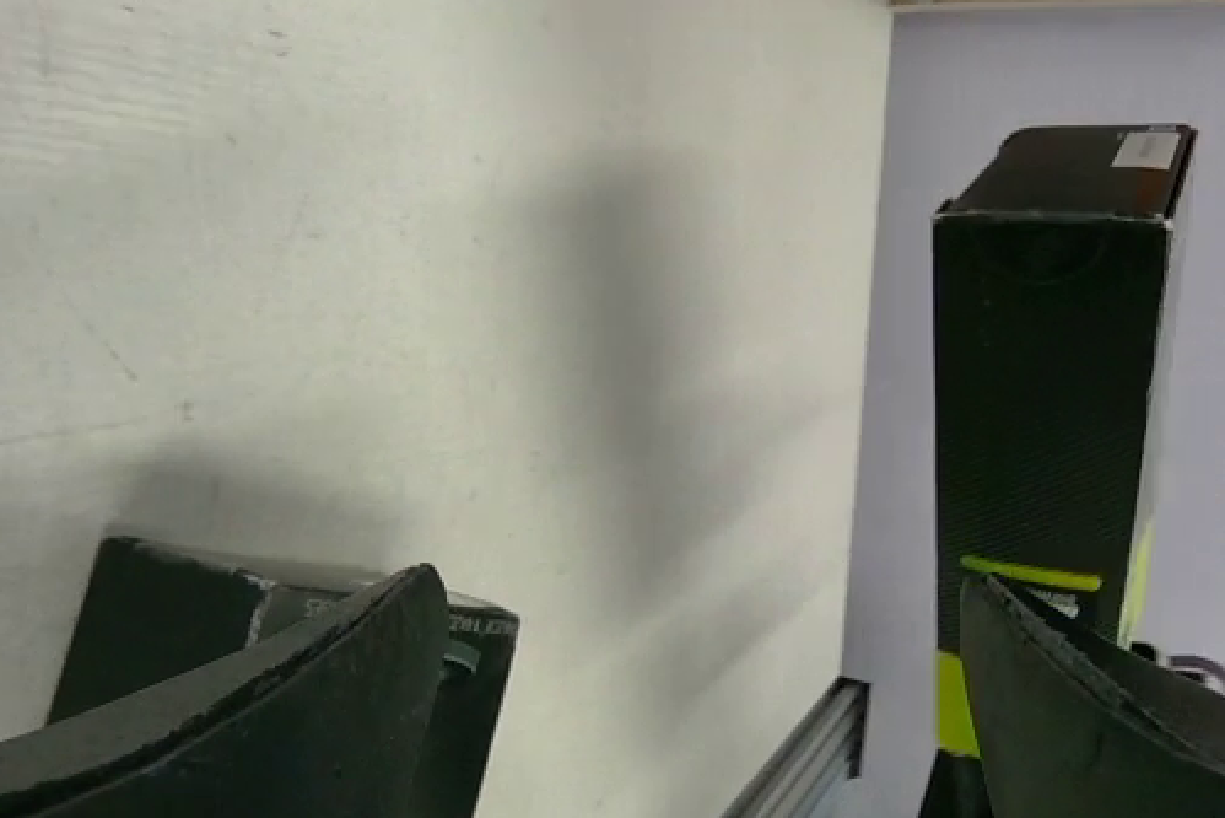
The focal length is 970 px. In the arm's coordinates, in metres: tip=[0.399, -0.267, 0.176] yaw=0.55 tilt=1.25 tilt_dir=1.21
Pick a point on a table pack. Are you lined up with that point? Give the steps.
Table pack: pixel (204, 600)
Where the gripper would land if it went straight down: (65, 476)
Gap right in the picture ≈ 0.002 m
Gap up in the picture ≈ -0.024 m
Picture right, in the arm's axes = (cos(yaw), sin(yaw)) = (cos(0.55), sin(0.55)) = (0.853, 0.523)
Picture up, in the arm's axes = (-sin(yaw), cos(yaw)) = (-0.523, 0.853)
Move = gap right × picture right + gap up × picture up = 0.002 × (0.853, 0.523) + (-0.024) × (-0.523, 0.853) = (0.014, -0.019) m
Target = tip + move = (0.399, -0.267) + (0.014, -0.019) = (0.413, -0.286) m
Distance to move = √(0.014² + (-0.019)²) = 0.024 m
Lined up (within 0.02 m)? 0.024 ≥ 0.02, so no
